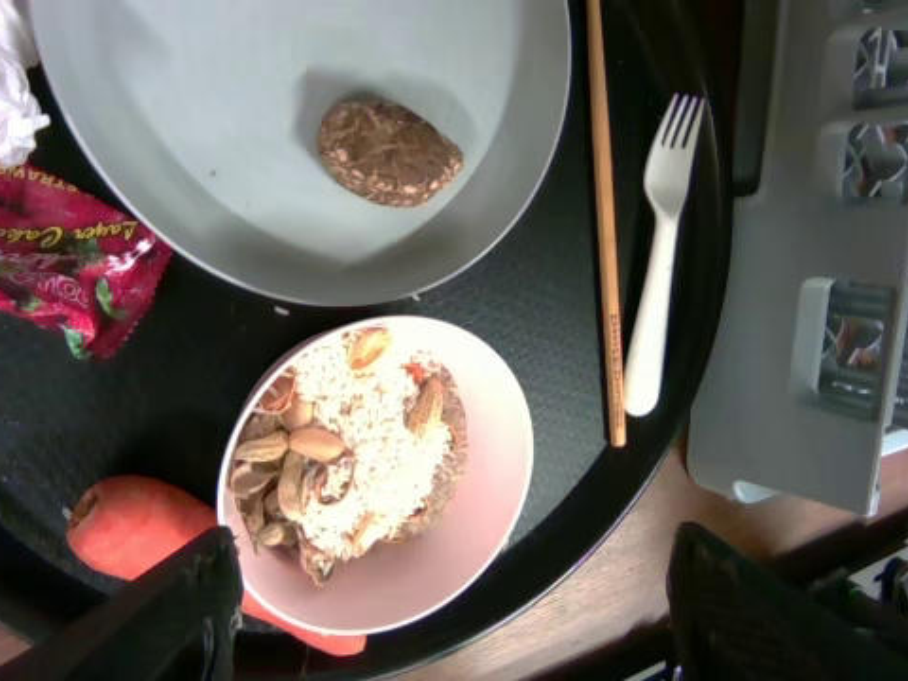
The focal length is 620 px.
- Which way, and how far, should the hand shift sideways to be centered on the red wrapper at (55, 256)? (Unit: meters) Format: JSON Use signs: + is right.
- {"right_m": -0.122}
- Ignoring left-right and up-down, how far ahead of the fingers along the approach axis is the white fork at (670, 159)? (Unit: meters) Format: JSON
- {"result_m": 0.241}
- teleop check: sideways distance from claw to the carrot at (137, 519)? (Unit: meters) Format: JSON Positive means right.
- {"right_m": -0.104}
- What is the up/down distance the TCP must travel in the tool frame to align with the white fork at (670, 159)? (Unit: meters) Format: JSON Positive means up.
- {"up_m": 0.018}
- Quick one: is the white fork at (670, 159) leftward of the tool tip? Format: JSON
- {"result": false}
